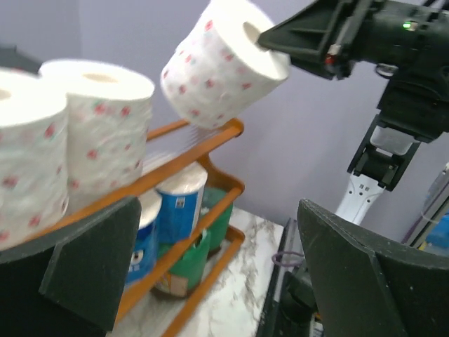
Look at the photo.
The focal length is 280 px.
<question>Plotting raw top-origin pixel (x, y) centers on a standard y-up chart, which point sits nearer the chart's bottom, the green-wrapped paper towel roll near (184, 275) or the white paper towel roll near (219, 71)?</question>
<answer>the white paper towel roll</answer>
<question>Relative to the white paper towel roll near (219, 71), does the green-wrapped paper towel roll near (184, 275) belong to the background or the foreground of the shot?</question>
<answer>the background</answer>
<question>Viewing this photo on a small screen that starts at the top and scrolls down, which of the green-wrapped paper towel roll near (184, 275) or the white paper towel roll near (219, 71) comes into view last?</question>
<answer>the green-wrapped paper towel roll</answer>
